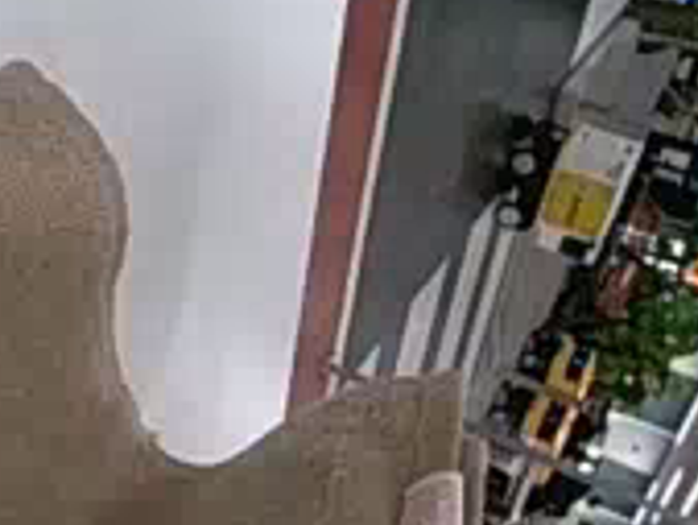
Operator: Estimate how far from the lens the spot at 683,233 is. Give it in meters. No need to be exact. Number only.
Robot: 13.5
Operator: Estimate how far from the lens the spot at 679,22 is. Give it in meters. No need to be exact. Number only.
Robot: 8.4
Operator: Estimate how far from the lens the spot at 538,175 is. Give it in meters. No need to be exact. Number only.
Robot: 5.9
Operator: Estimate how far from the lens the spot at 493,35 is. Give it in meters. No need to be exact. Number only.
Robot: 4.5
